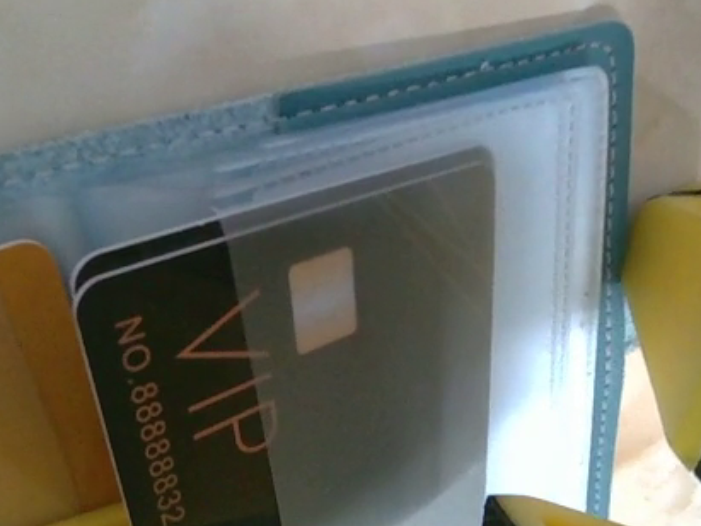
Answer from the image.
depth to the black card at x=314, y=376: 8.1 cm
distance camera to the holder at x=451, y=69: 9.1 cm
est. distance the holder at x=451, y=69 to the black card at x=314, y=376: 4.4 cm
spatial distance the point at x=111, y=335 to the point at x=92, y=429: 2.1 cm
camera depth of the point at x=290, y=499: 8.4 cm
